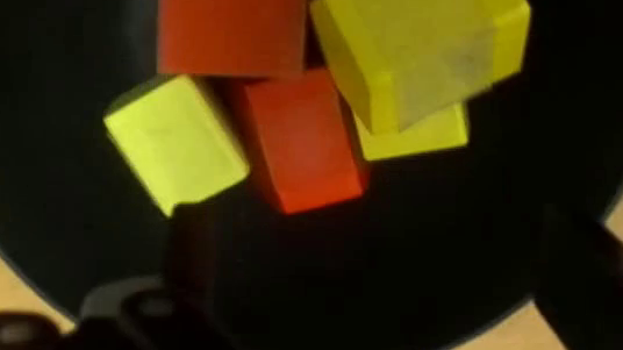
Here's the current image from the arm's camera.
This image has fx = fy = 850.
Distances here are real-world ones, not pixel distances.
What's the as-the-crow-flies distance from the spot at pixel (410, 2) to the spot at pixel (374, 44)? Answer: Somewhere around 1.4 cm.
what is distance of the spot at pixel (527, 256) to the camera Answer: Estimated at 22.9 cm.
How long would a straight line from the spot at pixel (226, 259) to the spot at pixel (527, 256) be? Answer: Looks like 8.9 cm.
Based on this photo, what's the distance between the spot at pixel (36, 90) and the spot at pixel (458, 192)? Answer: Around 12.5 cm.
Pick the farther one: the spot at pixel (73, 135) or the spot at pixel (410, 2). Answer: the spot at pixel (73, 135)
